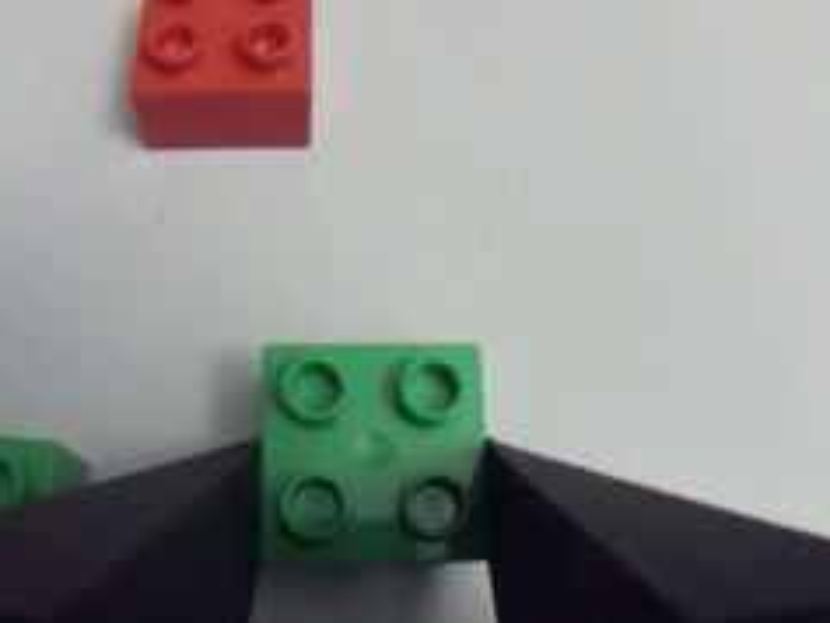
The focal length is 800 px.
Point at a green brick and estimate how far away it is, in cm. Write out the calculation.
Location: (372, 414)
Endpoints: (372, 344), (372, 561)
Span in the image = 561 − 344 = 217 px
Actual span ≈ 3.0 cm
Distance = focal length × actual span / span in the image = 800 × 3.0 / 217 = 11.1 cm
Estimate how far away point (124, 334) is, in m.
0.130
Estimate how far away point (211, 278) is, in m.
0.135
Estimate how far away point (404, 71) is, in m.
0.157
